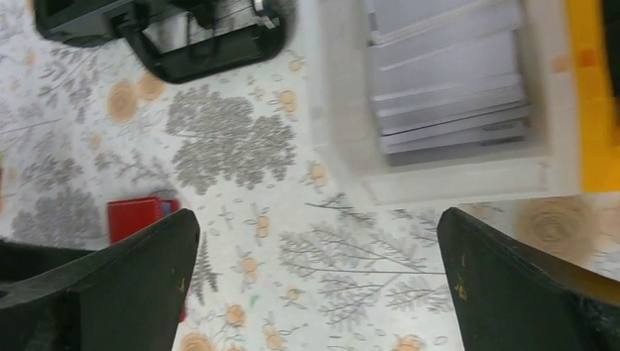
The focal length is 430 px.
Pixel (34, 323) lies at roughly 7 centimetres from the camera.
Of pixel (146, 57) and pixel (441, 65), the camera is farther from pixel (146, 57).
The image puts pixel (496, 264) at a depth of 10 centimetres.
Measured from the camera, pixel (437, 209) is 27 centimetres away.
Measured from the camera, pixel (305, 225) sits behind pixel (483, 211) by 6 centimetres.
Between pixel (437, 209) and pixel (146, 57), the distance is 25 centimetres.
